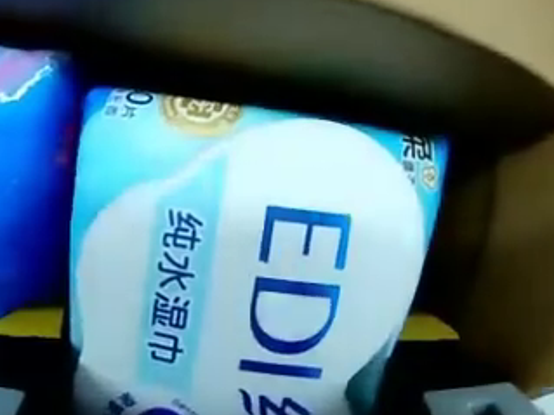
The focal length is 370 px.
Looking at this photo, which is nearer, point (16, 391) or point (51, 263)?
point (16, 391)

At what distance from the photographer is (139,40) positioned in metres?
0.072

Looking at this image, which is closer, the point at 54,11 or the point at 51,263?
the point at 54,11

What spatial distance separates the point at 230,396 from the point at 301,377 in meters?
0.016

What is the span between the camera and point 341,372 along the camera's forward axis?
7.8 cm

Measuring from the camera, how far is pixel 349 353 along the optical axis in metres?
0.078

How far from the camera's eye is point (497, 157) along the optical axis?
9.5 centimetres

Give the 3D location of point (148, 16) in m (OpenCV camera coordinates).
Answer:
(-0.024, -0.037, 0.061)

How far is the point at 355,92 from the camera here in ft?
0.272

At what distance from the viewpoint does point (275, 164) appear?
7.4cm

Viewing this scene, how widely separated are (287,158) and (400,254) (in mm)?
32

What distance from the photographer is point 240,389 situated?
3.00 inches

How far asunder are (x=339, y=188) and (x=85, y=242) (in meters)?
0.055

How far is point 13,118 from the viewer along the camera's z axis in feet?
0.219

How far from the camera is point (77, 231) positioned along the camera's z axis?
0.073 metres

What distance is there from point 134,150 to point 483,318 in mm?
105

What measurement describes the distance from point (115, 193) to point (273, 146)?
0.035 m

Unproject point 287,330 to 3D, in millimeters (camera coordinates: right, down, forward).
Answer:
(3, 26, 75)

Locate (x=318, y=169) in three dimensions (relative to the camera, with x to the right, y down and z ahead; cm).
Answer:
(0.9, -0.8, 7.5)
